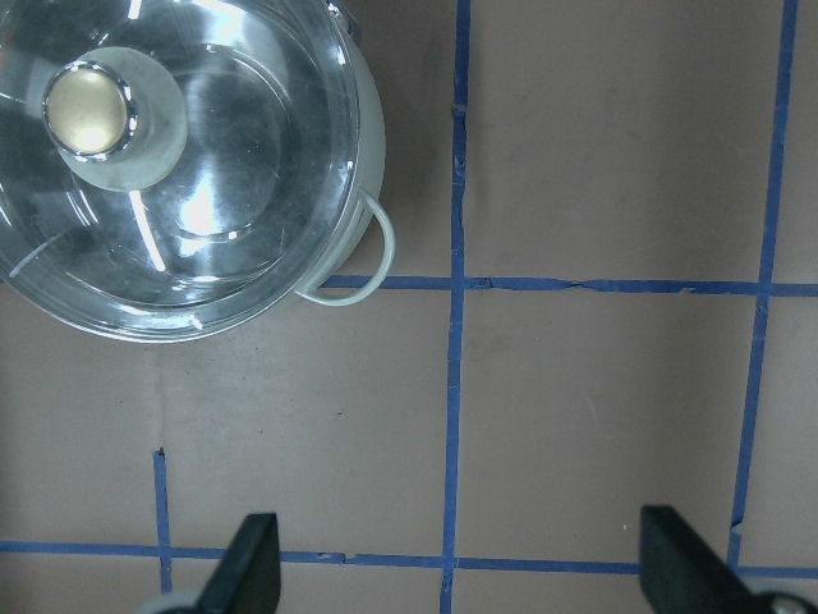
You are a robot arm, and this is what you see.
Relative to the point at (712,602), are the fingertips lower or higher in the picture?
Higher.
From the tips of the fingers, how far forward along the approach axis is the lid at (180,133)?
~148mm.
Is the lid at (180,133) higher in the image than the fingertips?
Yes.
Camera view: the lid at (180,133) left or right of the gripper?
Left.
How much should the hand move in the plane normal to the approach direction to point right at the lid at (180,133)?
Left by 126mm; up by 128mm.
